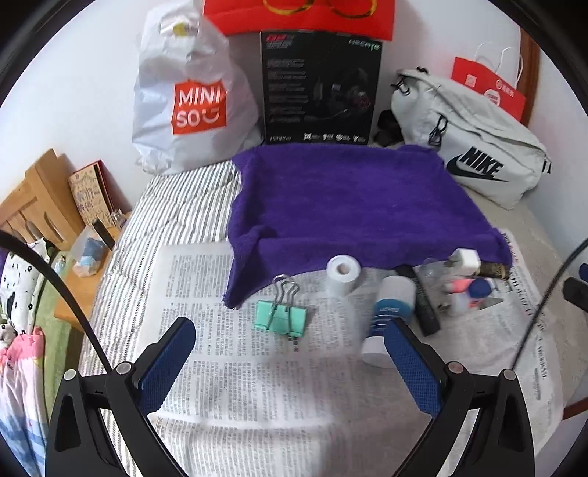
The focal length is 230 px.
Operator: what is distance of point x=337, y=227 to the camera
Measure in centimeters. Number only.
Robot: 25.8
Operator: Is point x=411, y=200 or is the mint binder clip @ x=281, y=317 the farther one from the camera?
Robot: point x=411, y=200
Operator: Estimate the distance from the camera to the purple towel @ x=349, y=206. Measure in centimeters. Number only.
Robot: 28.2
